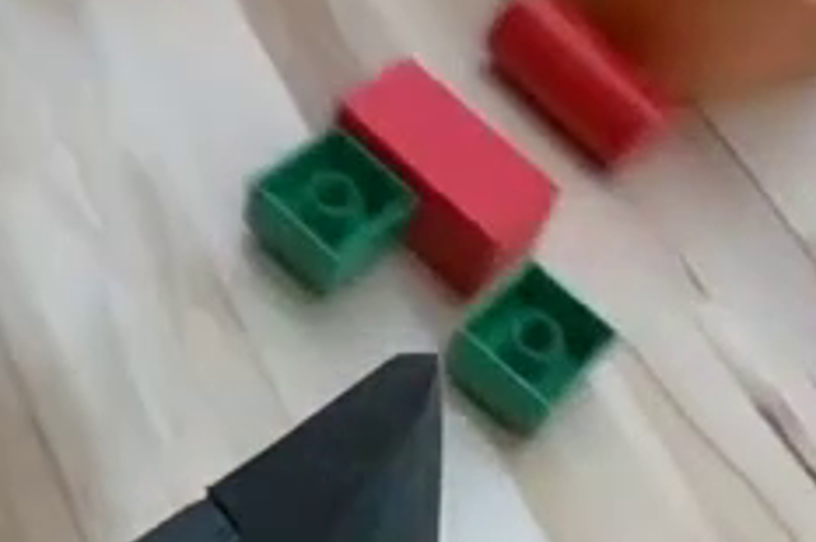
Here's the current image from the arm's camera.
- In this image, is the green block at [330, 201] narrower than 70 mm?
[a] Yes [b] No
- a
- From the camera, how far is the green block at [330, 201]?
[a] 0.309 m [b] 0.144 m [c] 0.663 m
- a
